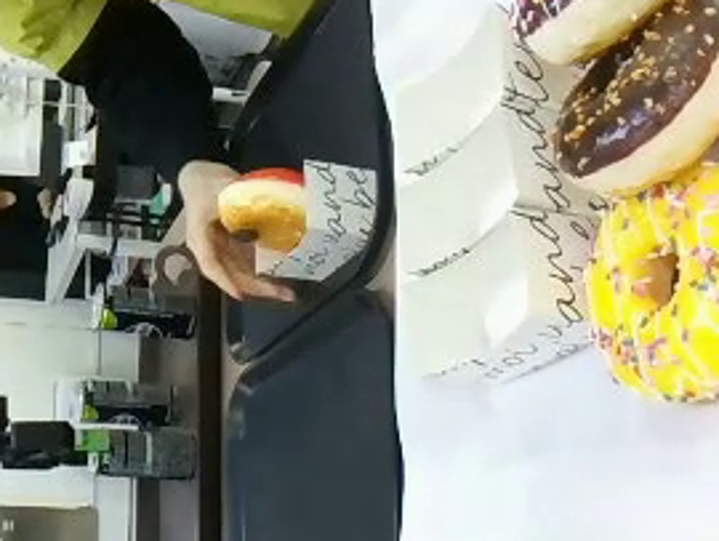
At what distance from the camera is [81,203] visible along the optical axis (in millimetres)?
3334

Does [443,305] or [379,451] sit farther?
[379,451]

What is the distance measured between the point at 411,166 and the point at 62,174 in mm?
3077

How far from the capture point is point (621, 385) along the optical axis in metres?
0.372

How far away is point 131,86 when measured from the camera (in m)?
0.855

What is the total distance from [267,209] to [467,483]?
28.2 cm

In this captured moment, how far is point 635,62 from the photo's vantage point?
0.366 m

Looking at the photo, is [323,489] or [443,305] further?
[323,489]

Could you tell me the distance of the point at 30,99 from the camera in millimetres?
3435

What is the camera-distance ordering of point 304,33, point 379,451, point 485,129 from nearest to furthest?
point 485,129, point 379,451, point 304,33

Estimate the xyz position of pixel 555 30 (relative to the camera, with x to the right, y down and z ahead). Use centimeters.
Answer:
(8.1, -9.7, 38.3)

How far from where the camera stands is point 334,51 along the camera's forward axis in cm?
75.6

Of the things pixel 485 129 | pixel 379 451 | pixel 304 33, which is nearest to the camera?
pixel 485 129

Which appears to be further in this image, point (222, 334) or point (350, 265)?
point (222, 334)

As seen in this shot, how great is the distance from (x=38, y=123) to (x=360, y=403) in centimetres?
307.6

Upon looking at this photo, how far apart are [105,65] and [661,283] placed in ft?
2.047

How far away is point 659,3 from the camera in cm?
36.1

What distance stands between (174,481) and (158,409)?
0.319 ft

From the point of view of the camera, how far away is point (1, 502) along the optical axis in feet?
12.626

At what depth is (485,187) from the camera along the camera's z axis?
0.452 metres

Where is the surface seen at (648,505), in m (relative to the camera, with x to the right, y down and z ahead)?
(0.119, 0.090, 0.375)

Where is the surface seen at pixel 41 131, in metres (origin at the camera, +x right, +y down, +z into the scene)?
(-1.146, -0.534, 3.429)

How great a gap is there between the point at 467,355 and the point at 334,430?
0.819 ft
